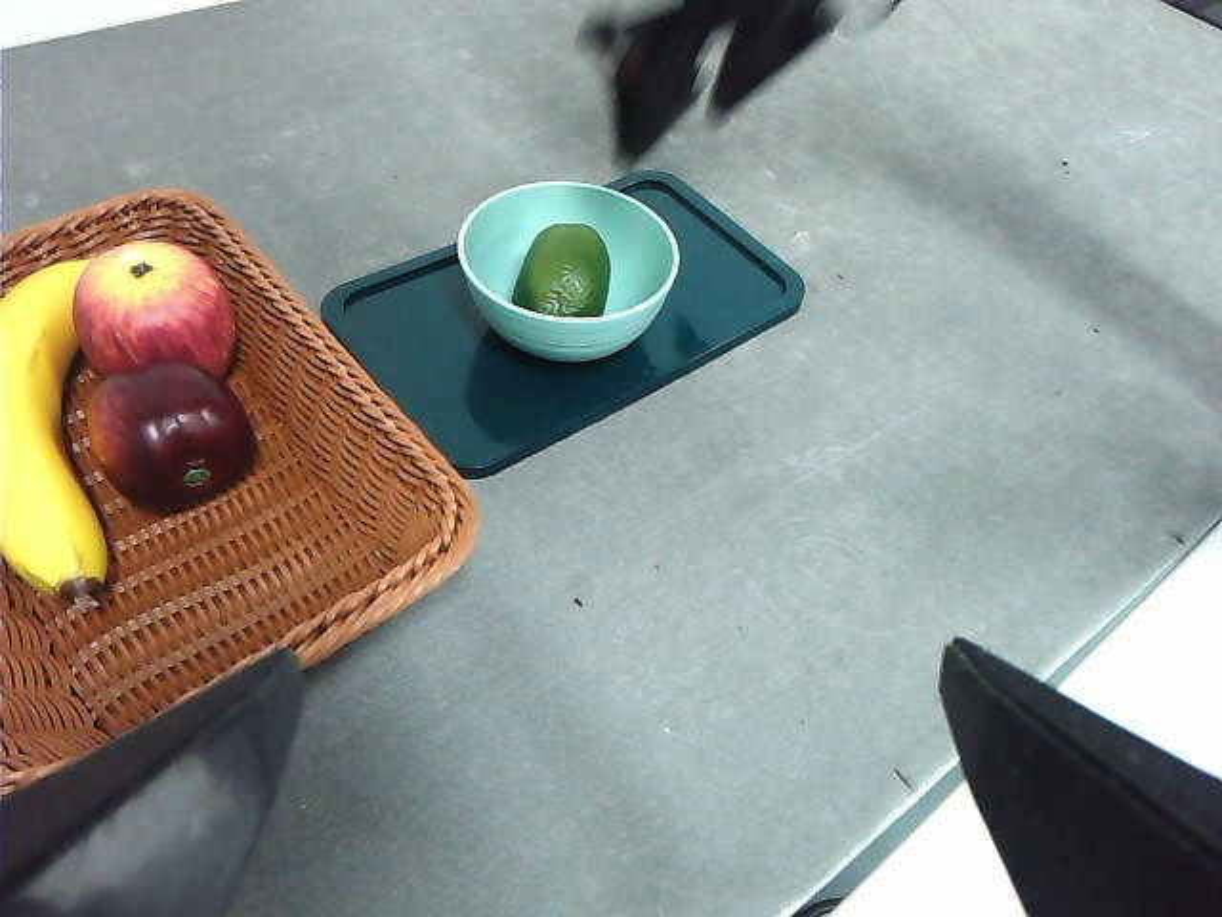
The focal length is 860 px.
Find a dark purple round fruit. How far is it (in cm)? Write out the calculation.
Location: (172, 434)
Edge pixels: (148, 368), (194, 504)
Span in pixels = √((194 - 148)² + (504 - 368)²) = 144 px
Real span ≈ 6.2 cm
Depth = focal length · real span / span in pixels = 860 · 6.2 / 144 = 37.0 cm
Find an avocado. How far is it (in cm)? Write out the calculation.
Location: (564, 270)
Edge pixels: (524, 263), (608, 277)
Span in pixels = √((608 - 524)² + (277 - 263)²) = 85 px
Real span ≈ 4.8 cm
Depth = focal length · real span / span in pixels = 860 · 4.8 / 85 = 48.6 cm
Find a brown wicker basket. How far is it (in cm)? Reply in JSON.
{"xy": [363, 514], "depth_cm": 40.3}
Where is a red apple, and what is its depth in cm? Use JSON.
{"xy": [153, 308], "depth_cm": 39.3}
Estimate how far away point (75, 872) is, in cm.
7.9
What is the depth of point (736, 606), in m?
0.406
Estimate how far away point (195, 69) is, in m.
0.647
